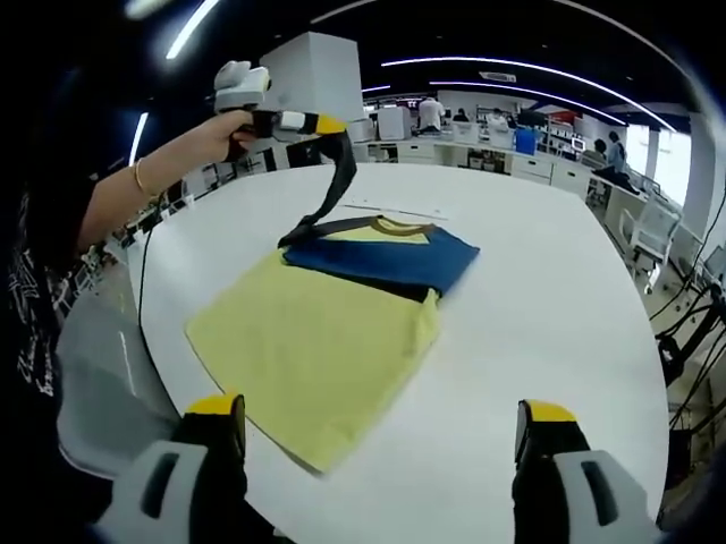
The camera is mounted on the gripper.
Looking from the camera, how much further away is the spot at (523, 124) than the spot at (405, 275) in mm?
Roughly 3437 mm.
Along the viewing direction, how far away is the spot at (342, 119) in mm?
Roughly 2541 mm.
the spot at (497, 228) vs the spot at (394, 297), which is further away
The spot at (497, 228).
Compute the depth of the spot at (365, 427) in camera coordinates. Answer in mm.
Roughly 180 mm.
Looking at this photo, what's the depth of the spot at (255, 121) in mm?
Roughly 203 mm.
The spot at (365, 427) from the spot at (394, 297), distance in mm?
Roughly 170 mm.
